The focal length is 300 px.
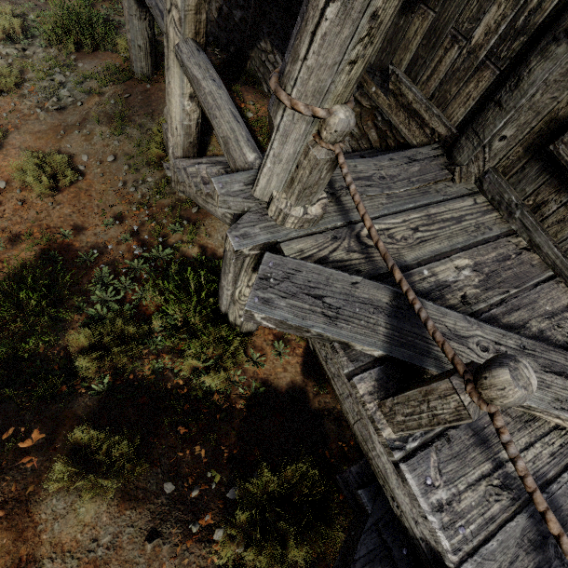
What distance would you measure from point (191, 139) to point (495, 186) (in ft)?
12.1

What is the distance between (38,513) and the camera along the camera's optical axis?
239 centimetres

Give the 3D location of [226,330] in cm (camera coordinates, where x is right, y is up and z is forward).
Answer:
(-77, -62, 398)

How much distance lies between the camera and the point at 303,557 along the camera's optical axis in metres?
2.63

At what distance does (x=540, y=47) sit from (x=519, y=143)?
703 millimetres

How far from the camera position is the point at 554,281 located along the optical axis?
267 cm

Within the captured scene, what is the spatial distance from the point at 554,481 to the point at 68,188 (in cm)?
651

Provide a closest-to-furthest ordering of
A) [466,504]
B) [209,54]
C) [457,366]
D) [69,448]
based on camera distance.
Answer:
1. [457,366]
2. [466,504]
3. [69,448]
4. [209,54]

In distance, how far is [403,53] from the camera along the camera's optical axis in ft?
11.1

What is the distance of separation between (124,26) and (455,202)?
8591 mm

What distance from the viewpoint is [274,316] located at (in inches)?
72.2

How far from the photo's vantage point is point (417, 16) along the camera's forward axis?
3.16 meters

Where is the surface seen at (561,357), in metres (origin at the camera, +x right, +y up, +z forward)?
(1.96, -0.52, 2.13)

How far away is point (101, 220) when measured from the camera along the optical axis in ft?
15.2

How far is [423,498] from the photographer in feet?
5.27

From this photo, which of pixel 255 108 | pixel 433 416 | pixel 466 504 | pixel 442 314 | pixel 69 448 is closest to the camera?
pixel 433 416

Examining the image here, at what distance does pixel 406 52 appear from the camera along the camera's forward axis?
11.0 feet

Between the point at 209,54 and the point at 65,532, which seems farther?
the point at 209,54

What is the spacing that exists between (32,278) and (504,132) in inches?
223

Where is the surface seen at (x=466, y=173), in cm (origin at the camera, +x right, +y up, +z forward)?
(181, 110, 302)

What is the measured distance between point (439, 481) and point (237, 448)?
2183 mm

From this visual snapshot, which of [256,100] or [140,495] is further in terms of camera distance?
[256,100]

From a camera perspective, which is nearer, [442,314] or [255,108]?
[442,314]
